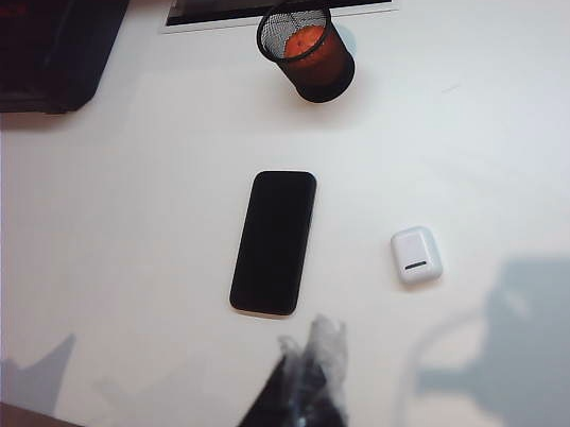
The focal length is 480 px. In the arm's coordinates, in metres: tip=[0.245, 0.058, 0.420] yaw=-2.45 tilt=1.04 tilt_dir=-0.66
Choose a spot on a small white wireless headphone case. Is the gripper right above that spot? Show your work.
Small white wireless headphone case: at (416, 253)
Spot straight below the gripper: (494, 396)
Offset right in the image ≈ -0.058 m
Offset up in the image ≈ 0.126 m
Image right, in the arm's axes = (cos(yaw), sin(yaw)) = (cos(-2.45), sin(-2.45)) = (-0.770, -0.638)
Image up, in the arm's axes = (-sin(yaw), cos(yaw)) = (0.638, -0.770)
Move = offset right * image right + offset up * image up = -0.058 * (-0.770, -0.638) + 0.126 * (0.638, -0.770) = (0.125, -0.060) m
Target = tip + move = (0.245, 0.058) + (0.125, -0.060) = (0.370, -0.002) m
Length of the move = sqrt(0.125^2 + (-0.060)^2) = 0.139 m
Lined up (within 0.02 m)? 0.139 >= 0.02, so no
